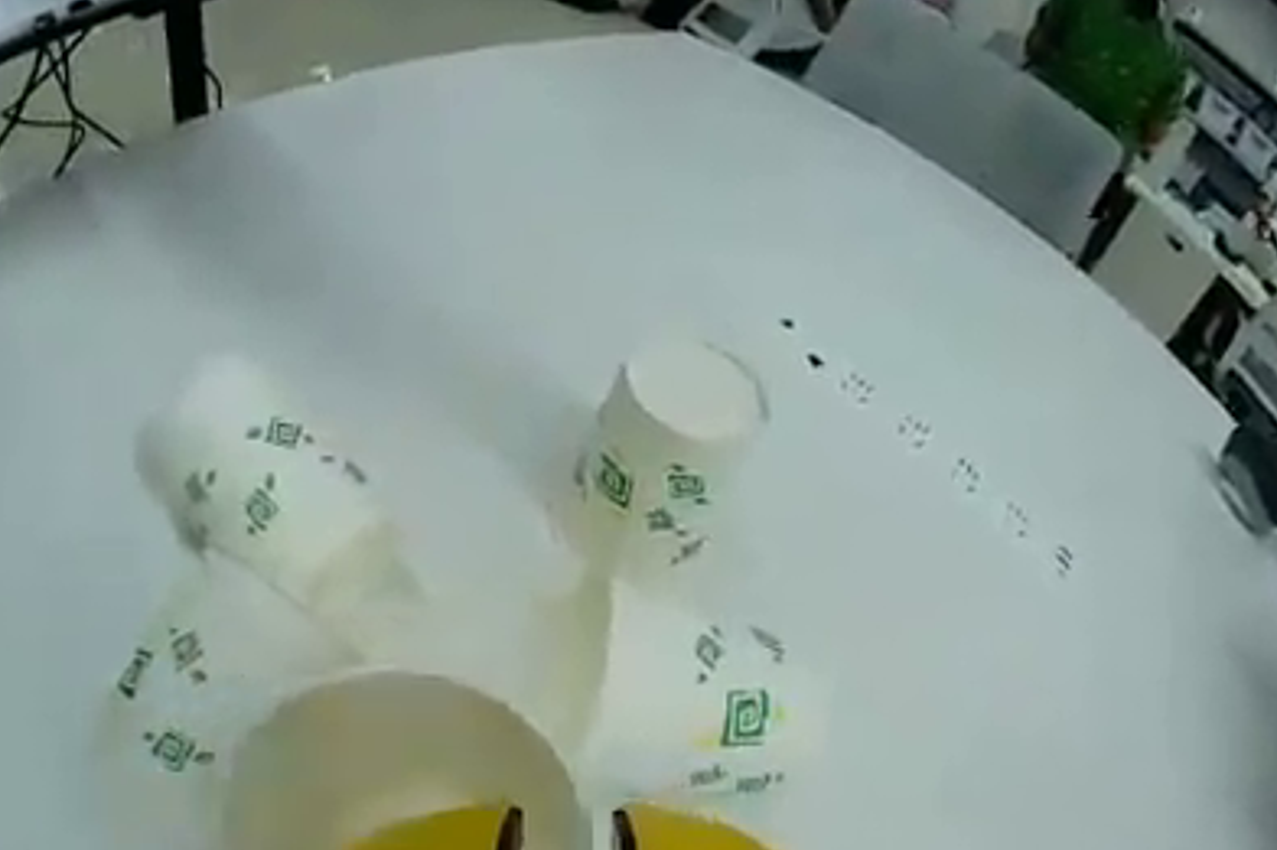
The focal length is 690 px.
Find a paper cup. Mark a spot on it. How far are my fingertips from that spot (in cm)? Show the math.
Where the fingertips would meet: pixel (614, 748), depth ≈ 12.8 cm
Paper cup: pixel (682, 411), depth ≈ 22.6 cm
Forward = object depth - fingertip depth = 22.6 - 12.8 = 9.8 cm
Right of the fingertips ≈ 3.0 cm
Down from the fingertips ≈ -7.5 cm
Distance = √(forward² + right² + down²) = √(9.8² + 3.0² + (-7.5)²) = 12.7 cm
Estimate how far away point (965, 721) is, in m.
0.260
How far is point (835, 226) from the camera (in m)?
0.538
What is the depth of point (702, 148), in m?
0.582
